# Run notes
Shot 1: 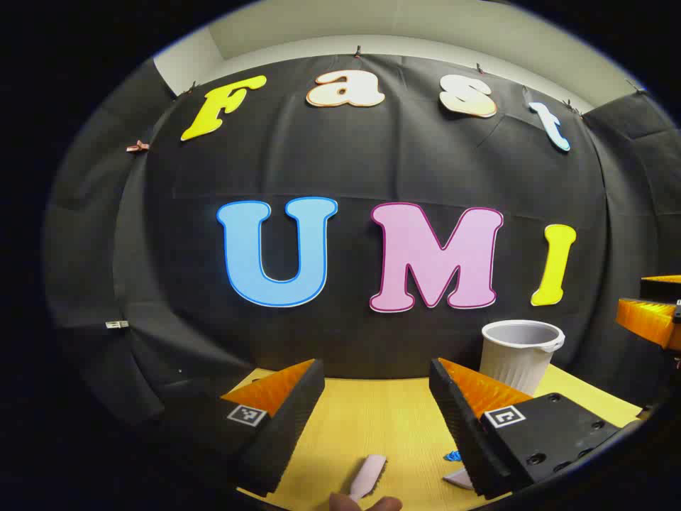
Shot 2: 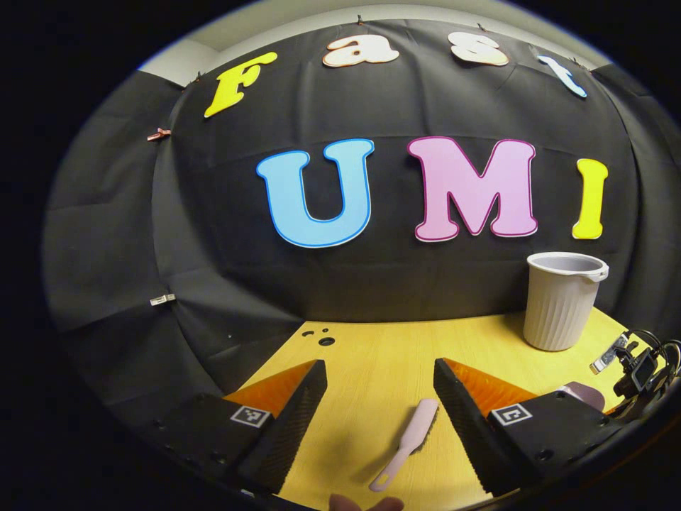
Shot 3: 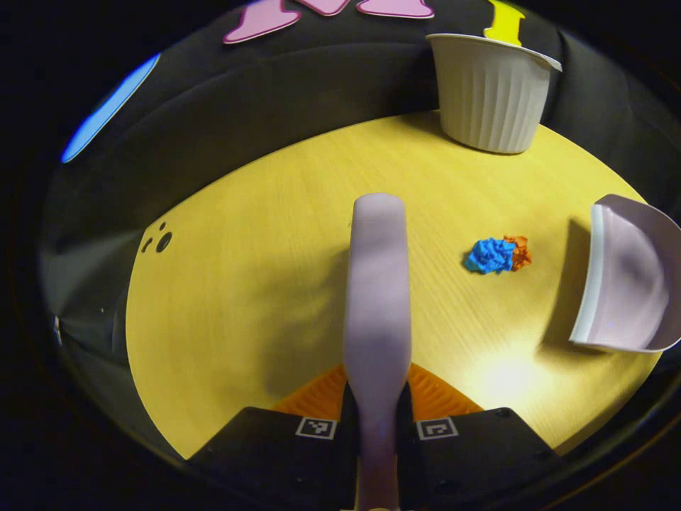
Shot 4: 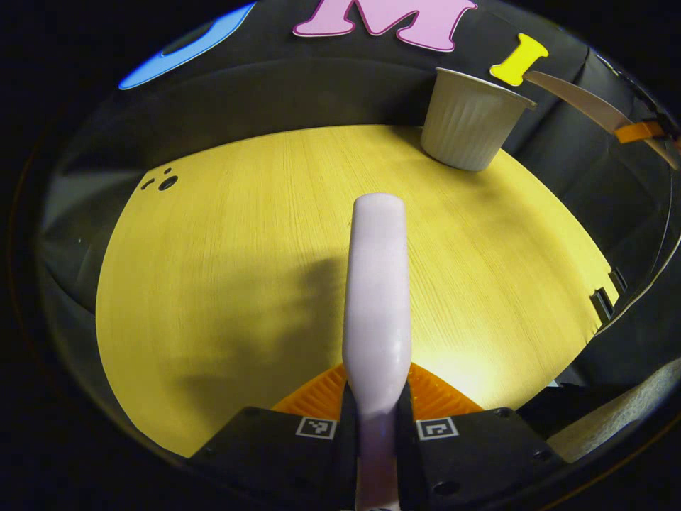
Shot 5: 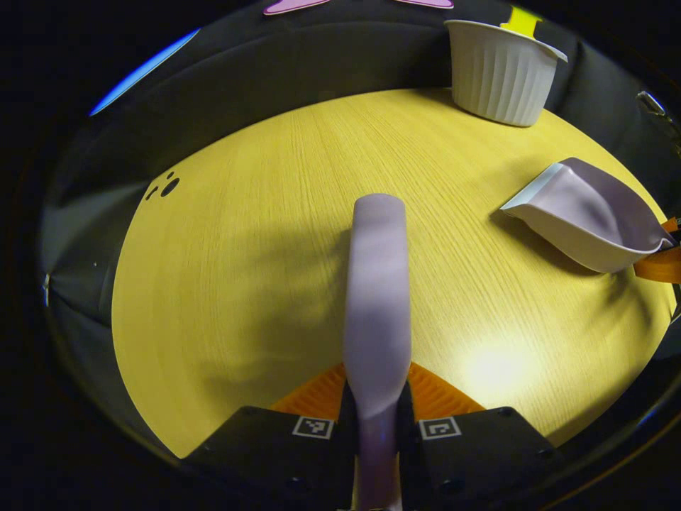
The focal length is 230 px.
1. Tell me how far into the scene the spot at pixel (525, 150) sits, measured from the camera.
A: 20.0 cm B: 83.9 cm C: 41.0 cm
A
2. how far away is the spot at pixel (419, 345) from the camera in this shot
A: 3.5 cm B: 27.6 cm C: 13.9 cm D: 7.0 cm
C
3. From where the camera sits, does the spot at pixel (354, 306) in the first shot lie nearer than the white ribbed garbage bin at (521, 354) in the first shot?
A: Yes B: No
B
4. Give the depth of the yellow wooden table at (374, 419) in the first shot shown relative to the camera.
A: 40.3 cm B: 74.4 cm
A
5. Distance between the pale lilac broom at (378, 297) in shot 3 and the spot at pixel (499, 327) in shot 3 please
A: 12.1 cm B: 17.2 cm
A
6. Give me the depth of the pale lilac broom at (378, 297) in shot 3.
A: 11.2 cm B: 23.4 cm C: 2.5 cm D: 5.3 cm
A
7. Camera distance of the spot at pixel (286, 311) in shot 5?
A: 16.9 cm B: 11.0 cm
A
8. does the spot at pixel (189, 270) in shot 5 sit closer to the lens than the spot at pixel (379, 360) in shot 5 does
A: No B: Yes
A
